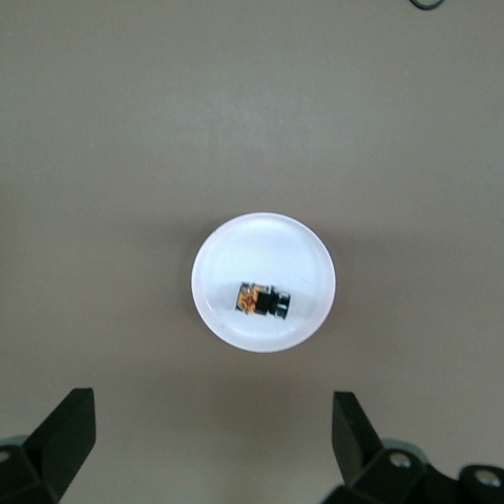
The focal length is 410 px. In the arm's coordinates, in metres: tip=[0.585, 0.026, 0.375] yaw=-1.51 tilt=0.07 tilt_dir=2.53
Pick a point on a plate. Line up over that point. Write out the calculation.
Plate: pixel (260, 249)
Going straight down, the gripper lands at: (245, 250)
Gap right in the picture ≈ 0.019 m
Gap up in the picture ≈ 0.002 m
Picture right, in the arm's axes = (cos(yaw), sin(yaw)) = (cos(-1.51), sin(-1.51)) = (0.061, -0.998)
Picture up, in the arm's axes = (-sin(yaw), cos(yaw)) = (0.998, 0.061)
Move = gap right · picture right + gap up · picture up = 0.019 · (0.061, -0.998) + 0.002 · (0.998, 0.061) = (0.003, -0.019) m
Goal = tip + move = (0.585, 0.026) + (0.003, -0.019) = (0.588, 0.007) m
Length of the move = √(0.003² + (-0.019)²) = 0.019 m
Lined up already (within 0.02 m)? 0.019 < 0.02, so yes
